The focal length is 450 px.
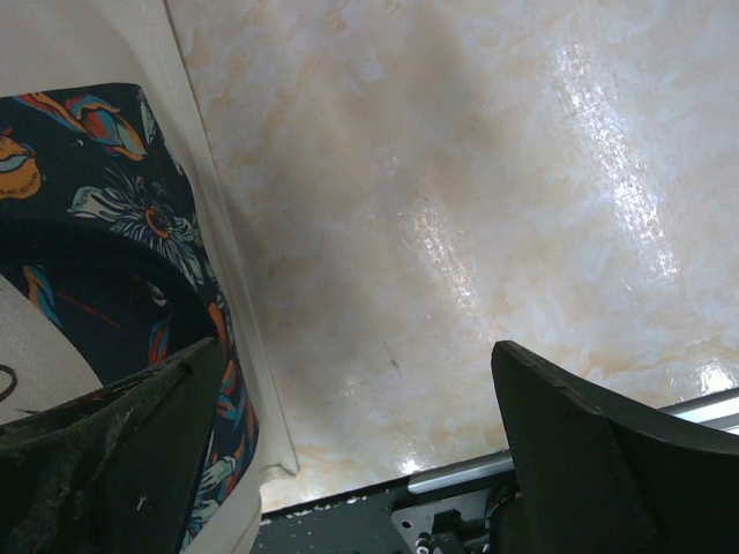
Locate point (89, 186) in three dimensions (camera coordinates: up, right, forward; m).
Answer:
(0.040, -0.117, 0.188)

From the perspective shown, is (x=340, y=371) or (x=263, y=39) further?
(x=340, y=371)

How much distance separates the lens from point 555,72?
0.688 ft

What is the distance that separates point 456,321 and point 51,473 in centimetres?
22.6

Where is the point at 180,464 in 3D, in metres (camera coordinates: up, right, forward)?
(-0.046, -0.047, 0.113)

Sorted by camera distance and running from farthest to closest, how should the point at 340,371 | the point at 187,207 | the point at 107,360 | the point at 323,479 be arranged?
the point at 323,479, the point at 340,371, the point at 187,207, the point at 107,360

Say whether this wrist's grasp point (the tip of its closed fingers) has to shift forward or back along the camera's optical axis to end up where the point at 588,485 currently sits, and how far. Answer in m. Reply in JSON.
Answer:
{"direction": "back", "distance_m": 0.062}

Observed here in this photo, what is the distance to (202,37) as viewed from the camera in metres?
0.24

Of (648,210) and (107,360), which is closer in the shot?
(107,360)

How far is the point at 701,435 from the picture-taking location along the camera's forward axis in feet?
0.23

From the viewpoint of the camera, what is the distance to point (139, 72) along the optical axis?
237 mm

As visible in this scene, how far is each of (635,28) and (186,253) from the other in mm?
239

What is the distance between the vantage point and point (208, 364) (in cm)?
13.3

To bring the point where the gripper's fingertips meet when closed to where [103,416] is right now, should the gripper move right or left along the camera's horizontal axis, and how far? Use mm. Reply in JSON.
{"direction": "left", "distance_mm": 45}

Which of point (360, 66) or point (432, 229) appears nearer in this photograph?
point (360, 66)

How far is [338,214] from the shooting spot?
0.26 meters

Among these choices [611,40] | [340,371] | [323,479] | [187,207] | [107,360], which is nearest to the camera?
[107,360]

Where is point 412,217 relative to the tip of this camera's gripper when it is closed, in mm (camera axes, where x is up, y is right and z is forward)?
(55, 28, 104)

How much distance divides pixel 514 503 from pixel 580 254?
157 mm

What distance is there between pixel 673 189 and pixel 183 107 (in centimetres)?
26.2

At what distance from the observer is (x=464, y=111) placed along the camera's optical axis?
0.23m

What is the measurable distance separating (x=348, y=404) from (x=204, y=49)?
0.24 meters

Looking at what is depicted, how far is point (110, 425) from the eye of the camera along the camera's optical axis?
0.08 meters

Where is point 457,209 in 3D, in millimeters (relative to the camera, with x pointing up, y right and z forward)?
(39, 48, 245)

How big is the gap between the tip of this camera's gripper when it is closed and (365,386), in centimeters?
16.2

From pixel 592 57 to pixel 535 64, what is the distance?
0.082 feet

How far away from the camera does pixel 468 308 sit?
0.27 m
